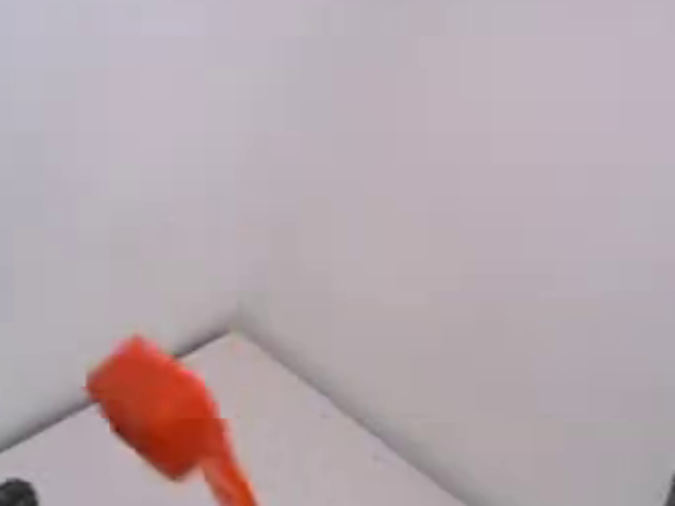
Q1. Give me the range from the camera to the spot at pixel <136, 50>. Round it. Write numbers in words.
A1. fifty-six centimetres

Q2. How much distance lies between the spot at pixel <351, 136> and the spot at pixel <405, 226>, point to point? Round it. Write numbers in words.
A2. thirteen centimetres

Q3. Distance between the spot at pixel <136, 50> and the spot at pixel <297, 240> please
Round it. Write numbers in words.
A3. forty-eight centimetres

